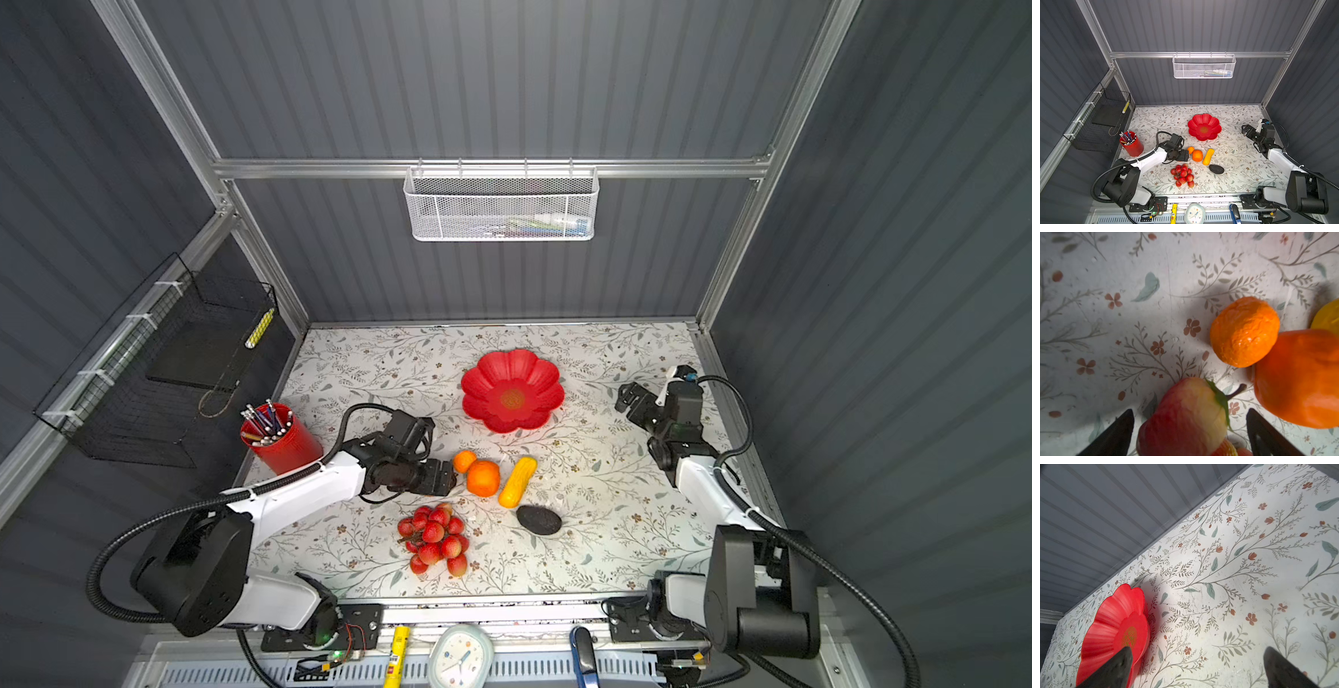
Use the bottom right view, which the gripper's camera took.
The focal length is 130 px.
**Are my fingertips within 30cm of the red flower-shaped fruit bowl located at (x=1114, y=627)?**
no

